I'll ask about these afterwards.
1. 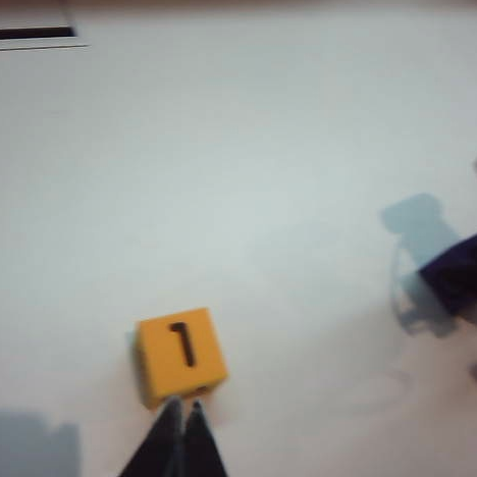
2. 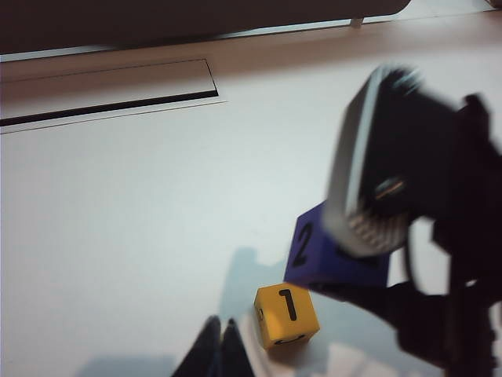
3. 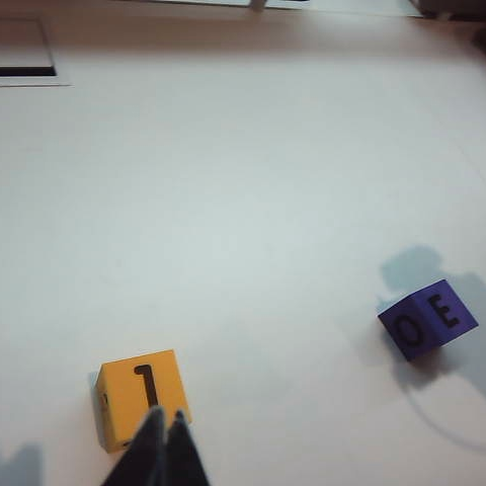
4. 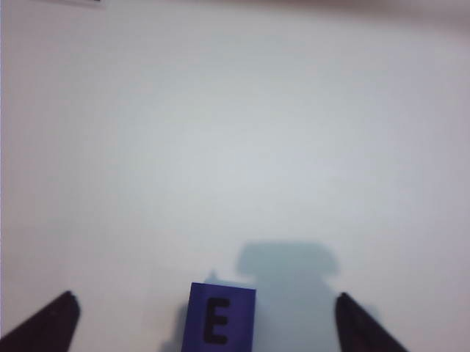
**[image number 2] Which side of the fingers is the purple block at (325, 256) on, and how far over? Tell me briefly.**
5.3 cm to the right, approximately.

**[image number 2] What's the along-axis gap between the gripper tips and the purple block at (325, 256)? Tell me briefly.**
Estimated 12.1 cm.

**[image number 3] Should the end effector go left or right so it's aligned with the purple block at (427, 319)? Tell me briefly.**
Right, I think.

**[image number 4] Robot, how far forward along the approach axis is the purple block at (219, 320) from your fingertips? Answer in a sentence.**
It's 9.6 cm.

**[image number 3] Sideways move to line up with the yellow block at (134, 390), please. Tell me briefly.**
4.5 cm to the left, more or less.

